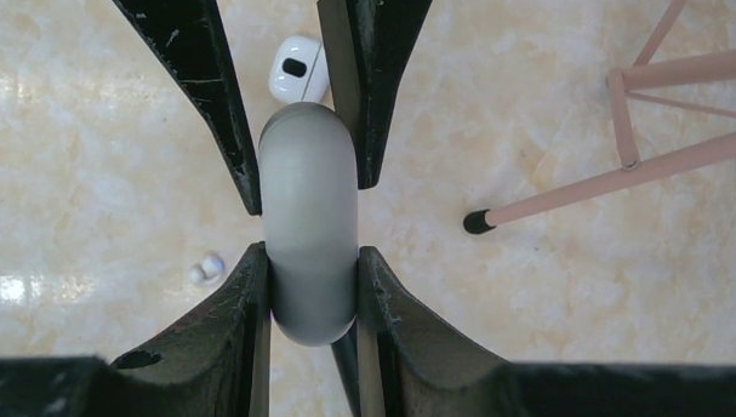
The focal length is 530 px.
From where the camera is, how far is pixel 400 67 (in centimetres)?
12.0

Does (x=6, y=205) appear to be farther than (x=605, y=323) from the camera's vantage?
No

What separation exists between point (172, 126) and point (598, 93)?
1.210ft

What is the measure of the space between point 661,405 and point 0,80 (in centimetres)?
46.3

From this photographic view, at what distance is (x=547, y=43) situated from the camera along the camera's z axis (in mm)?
459

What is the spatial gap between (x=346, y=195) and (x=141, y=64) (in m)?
0.335

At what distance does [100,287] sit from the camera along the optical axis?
40.9cm

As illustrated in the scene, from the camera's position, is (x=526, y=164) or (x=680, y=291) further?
(x=680, y=291)

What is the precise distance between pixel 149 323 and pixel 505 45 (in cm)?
37.8

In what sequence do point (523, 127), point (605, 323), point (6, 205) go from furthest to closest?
point (605, 323) > point (523, 127) > point (6, 205)

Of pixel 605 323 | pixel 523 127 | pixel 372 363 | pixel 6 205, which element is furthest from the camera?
pixel 605 323

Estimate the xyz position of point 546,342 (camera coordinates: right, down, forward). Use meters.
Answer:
(0.163, 0.123, 0.499)

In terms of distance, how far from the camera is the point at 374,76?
12.0 cm

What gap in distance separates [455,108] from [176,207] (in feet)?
0.808

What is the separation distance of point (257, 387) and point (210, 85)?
0.202ft

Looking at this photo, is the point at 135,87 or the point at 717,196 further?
the point at 717,196

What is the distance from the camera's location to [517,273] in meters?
0.483

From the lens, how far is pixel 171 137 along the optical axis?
0.404 m

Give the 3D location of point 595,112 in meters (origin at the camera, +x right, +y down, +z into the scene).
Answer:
(0.203, -0.087, 0.477)

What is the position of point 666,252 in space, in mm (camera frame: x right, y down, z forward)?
(280, 41, 513)

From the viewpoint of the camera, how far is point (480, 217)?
1.462ft

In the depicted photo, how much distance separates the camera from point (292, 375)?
453mm

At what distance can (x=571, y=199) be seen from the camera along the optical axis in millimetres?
373
